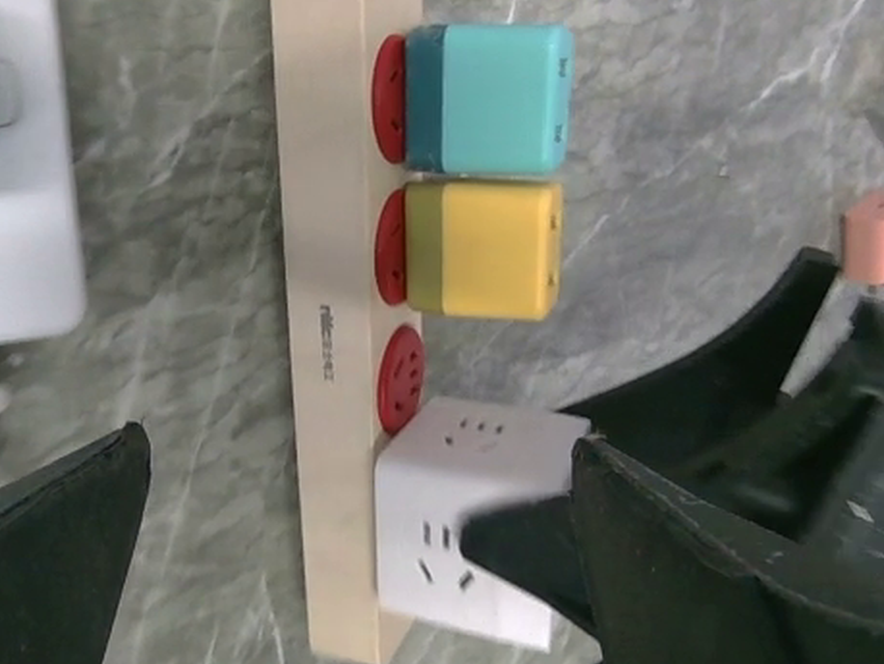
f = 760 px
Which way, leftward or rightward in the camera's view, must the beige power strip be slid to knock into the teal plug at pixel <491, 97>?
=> Rightward.
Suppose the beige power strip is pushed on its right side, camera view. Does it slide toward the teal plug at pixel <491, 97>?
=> No.
